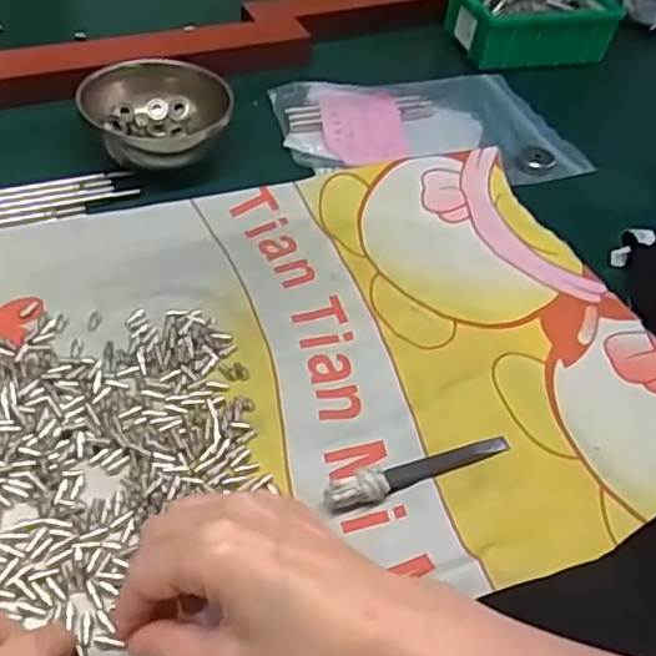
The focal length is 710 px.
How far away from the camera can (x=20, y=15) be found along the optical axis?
912 mm

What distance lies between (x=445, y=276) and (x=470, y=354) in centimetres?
6.9

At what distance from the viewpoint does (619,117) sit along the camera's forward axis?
0.751 metres

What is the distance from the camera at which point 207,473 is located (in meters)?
0.352

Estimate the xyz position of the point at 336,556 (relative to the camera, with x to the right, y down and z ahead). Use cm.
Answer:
(0.3, 8.2, 25.2)

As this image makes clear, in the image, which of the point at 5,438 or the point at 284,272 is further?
the point at 284,272

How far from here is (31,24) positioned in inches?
37.42

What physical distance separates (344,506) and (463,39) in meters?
0.507

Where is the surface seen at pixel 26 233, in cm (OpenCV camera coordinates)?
(-19.1, -6.0, 44.4)

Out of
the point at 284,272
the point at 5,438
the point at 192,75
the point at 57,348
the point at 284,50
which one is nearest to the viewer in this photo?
the point at 5,438

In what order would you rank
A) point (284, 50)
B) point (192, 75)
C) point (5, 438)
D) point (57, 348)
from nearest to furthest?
point (5, 438)
point (57, 348)
point (192, 75)
point (284, 50)

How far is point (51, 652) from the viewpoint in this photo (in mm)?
250

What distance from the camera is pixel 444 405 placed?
401 mm

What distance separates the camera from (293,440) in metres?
0.374

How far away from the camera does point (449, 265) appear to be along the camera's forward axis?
483 mm

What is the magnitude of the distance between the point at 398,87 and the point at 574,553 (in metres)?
0.424

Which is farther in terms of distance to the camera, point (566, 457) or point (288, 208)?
point (288, 208)

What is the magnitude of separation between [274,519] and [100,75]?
0.376 meters

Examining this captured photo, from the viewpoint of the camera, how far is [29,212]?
1.530 ft

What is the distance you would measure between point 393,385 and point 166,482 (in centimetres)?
14.1

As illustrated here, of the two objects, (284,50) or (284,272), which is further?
(284,50)

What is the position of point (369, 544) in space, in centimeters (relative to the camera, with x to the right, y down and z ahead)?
(2.0, 10.4, 34.0)

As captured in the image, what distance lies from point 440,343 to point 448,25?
1.325 ft
